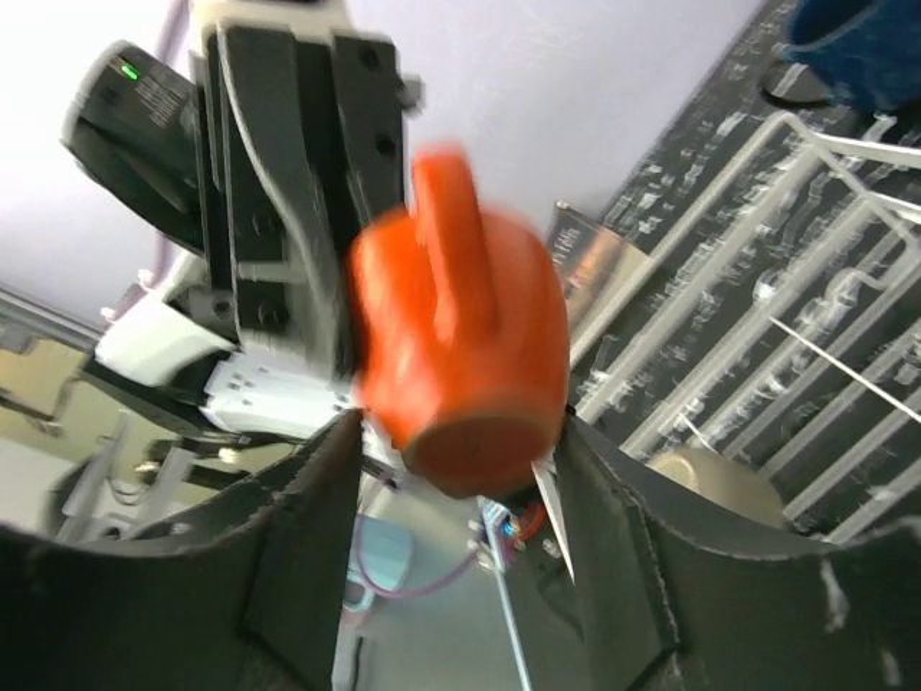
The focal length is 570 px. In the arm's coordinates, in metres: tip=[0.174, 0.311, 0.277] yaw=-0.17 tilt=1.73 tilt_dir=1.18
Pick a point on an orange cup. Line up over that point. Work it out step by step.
Orange cup: at (458, 305)
Going straight down, the gripper lands at: (459, 425)
Offset right in the image ~ 0.036 m
Offset up in the image ~ -0.013 m (measured parallel to the ground, though from here the point appears above the landing spot)
Image right, in the arm's axes = (cos(yaw), sin(yaw)) = (cos(-0.17), sin(-0.17)) = (0.986, -0.169)
Image up, in the arm's axes = (-sin(yaw), cos(yaw)) = (0.169, 0.986)
Move = offset right * image right + offset up * image up = 0.036 * (0.986, -0.169) + (-0.013) * (0.169, 0.986) = (0.033, -0.019) m
Goal = tip + move = (0.174, 0.311) + (0.033, -0.019) = (0.207, 0.292) m
Length of the move = sqrt(0.033**2 + (-0.019)**2) = 0.038 m
Lined up already (within 0.02 m)? 0.038 >= 0.02, so no
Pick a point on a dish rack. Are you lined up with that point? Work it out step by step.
Dish rack: at (810, 317)
Going straight down, the gripper lands at: (459, 425)
Offset right in the image ~ 0.064 m
Offset up in the image ~ 0.218 m
Image right, in the arm's axes = (cos(yaw), sin(yaw)) = (cos(-0.17), sin(-0.17)) = (0.986, -0.169)
Image up, in the arm's axes = (-sin(yaw), cos(yaw)) = (0.169, 0.986)
Move = offset right * image right + offset up * image up = 0.064 * (0.986, -0.169) + 0.218 * (0.169, 0.986) = (0.100, 0.204) m
Goal = tip + move = (0.174, 0.311) + (0.100, 0.204) = (0.274, 0.515) m
Length of the move = sqrt(0.100**2 + 0.204**2) = 0.227 m
Lined up (within 0.02 m)? 0.227 >= 0.02, so no
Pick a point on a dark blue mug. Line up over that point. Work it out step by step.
Dark blue mug: at (858, 43)
Going straight down, the gripper lands at: (459, 425)
Offset right in the image ~ 0.205 m
Offset up in the image ~ 0.307 m
Image right, in the arm's axes = (cos(yaw), sin(yaw)) = (cos(-0.17), sin(-0.17)) = (0.986, -0.169)
Image up, in the arm's axes = (-sin(yaw), cos(yaw)) = (0.169, 0.986)
Move = offset right * image right + offset up * image up = 0.205 * (0.986, -0.169) + 0.307 * (0.169, 0.986) = (0.254, 0.268) m
Goal = tip + move = (0.174, 0.311) + (0.254, 0.268) = (0.428, 0.579) m
Length of the move = sqrt(0.254**2 + 0.268**2) = 0.369 m
Lined up already (within 0.02 m)? 0.369 >= 0.02, so no
